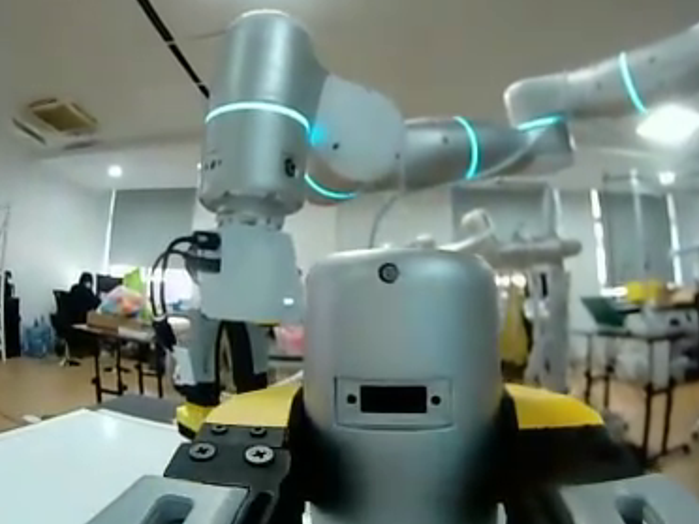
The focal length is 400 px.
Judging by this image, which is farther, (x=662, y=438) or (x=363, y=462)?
(x=662, y=438)

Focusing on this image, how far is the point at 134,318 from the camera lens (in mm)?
1918

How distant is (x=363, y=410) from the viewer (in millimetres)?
81

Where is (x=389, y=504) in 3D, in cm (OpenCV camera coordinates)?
(0.7, 5.3, 7.6)

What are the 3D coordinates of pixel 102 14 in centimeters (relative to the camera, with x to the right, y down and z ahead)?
(-173.1, -153.4, 188.2)

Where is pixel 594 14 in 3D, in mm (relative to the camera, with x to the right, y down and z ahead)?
(1511, -1563, 1802)

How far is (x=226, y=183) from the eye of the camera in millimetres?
326

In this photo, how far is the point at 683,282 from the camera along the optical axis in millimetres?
3549

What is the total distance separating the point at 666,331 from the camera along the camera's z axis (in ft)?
4.817

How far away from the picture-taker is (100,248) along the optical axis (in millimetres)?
4839

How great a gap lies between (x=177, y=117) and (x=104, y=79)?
919 millimetres

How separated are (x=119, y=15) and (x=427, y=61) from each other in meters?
2.249

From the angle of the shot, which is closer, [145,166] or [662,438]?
[662,438]

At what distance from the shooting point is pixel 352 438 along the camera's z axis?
0.080m

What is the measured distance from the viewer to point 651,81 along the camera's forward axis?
39.5cm

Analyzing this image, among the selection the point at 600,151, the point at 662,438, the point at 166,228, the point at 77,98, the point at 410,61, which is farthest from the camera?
the point at 166,228

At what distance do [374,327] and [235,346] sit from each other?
31.9 centimetres

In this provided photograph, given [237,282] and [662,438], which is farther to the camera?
[662,438]

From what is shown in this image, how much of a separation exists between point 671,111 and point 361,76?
3049 millimetres

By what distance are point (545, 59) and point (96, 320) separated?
3.376m

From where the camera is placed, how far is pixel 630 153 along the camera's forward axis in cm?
366.0

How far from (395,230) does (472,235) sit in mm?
3442

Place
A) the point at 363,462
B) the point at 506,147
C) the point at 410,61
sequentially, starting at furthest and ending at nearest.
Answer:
the point at 410,61
the point at 506,147
the point at 363,462
